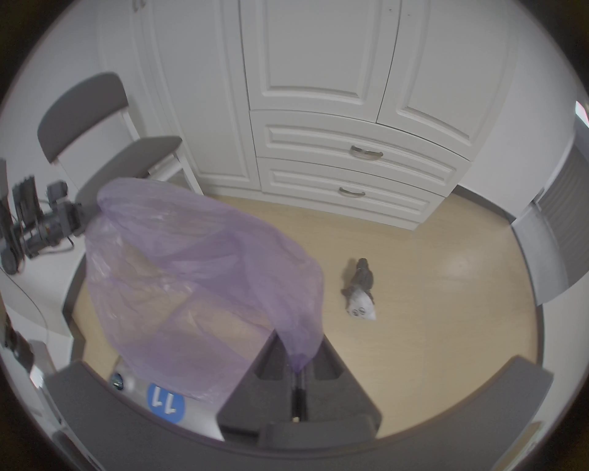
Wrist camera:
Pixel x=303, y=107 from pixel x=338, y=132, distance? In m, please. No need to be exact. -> 0.13 meters
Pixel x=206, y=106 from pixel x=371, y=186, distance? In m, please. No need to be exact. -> 0.69 meters
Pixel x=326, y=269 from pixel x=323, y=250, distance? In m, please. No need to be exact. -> 0.09 meters
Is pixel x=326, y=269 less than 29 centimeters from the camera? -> No
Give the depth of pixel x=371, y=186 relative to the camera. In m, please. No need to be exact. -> 0.57 meters
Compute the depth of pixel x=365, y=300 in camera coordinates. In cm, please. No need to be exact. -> 47 centimeters
